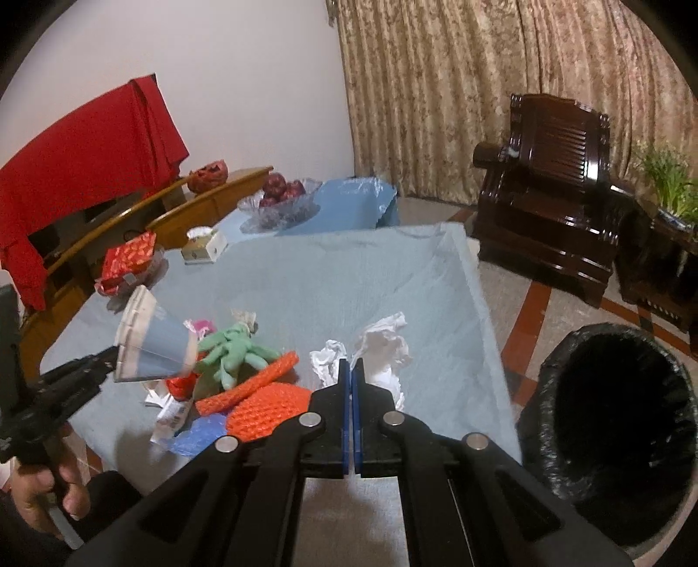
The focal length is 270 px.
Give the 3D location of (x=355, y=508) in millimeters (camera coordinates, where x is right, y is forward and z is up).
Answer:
(6, 190, -194)

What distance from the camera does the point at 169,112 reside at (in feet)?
3.67

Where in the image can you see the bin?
[610, 432]

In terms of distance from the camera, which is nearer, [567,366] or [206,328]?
[567,366]

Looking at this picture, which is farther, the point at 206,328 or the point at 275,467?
the point at 206,328

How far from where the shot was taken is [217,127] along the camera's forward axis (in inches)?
56.07

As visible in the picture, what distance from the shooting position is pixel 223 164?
1.29 meters

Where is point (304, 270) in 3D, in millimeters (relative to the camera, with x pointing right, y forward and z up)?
(-88, 523, 52)

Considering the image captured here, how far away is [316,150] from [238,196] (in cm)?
111.2

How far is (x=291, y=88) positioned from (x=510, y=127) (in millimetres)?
1726

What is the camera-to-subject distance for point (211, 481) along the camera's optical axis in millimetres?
50

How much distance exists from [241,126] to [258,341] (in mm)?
1873

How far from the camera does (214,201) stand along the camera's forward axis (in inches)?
49.86

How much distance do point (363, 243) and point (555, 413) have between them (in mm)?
460

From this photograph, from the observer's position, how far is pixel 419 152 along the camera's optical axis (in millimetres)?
2020

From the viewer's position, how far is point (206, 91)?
4.034 ft

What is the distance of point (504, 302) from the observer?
1063 millimetres

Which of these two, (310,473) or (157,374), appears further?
(157,374)
